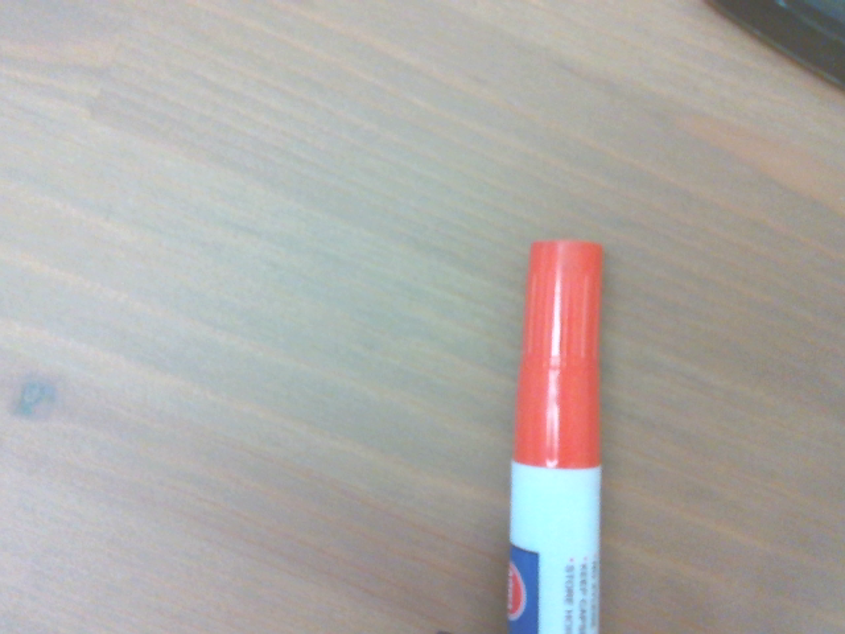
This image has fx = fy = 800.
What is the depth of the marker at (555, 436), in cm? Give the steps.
Physical span ≈ 1.4 cm
Edges: (516, 436), (599, 437)
Span in pixels = √((599 - 516)² + (437 - 436)²) = 83 px
Depth = focal length · physical span / span in pixels = 800 · 1.4 / 83 = 13.5 cm
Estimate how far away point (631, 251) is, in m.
0.15
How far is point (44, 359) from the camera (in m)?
0.15
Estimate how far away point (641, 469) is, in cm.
15.2
